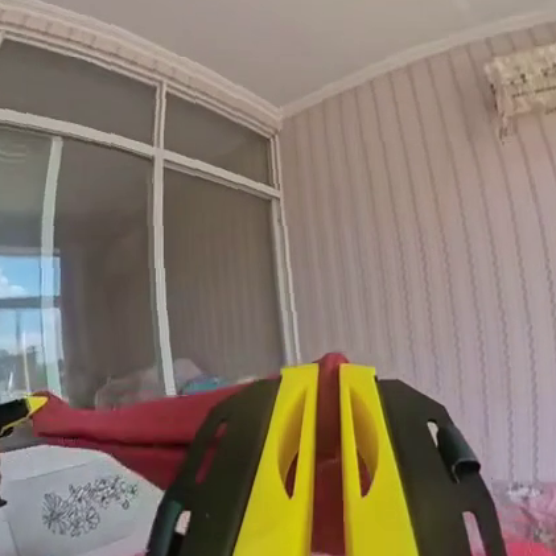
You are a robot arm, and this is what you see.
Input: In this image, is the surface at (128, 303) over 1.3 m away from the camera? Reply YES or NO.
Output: YES
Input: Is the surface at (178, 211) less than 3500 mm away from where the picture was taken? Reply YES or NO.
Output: YES
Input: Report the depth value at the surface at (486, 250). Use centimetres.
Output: Around 157.4 cm.
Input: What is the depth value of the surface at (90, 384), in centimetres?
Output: Looks like 146.2 cm.
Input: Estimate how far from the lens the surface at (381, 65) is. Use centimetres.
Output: Estimated at 196.1 cm.
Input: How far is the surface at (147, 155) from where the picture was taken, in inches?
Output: Estimated at 72.8 in.
